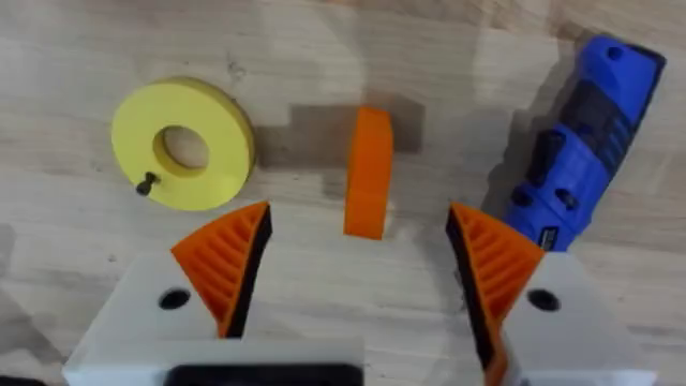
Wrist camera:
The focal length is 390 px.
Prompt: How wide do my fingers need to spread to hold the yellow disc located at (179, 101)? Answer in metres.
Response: Probably around 0.087 m.

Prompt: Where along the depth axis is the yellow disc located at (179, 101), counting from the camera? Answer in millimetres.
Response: It's about 239 mm away.

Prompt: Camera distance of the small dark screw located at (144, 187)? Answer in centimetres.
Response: Roughly 25.4 cm.

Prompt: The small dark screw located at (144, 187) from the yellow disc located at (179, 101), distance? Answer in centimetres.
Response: Around 6.2 cm.

